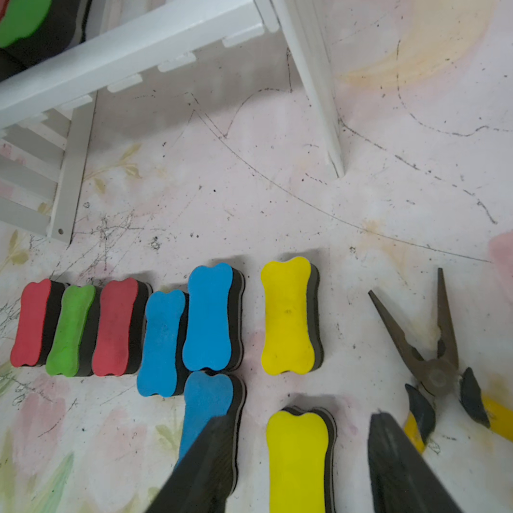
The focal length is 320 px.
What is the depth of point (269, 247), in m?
0.26
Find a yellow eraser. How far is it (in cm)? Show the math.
Pixel: (296, 475)
Edge pixels: (270, 476), (331, 479)
Size in the image = √((331 - 270)² + (479 - 476)²) = 61 px
True size ≈ 3.6 cm
Distance from the camera = focal length × true size / size in the image = 320 × 3.6 / 61 = 18.9 cm
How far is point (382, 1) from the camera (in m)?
0.29
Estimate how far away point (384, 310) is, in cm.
20.6
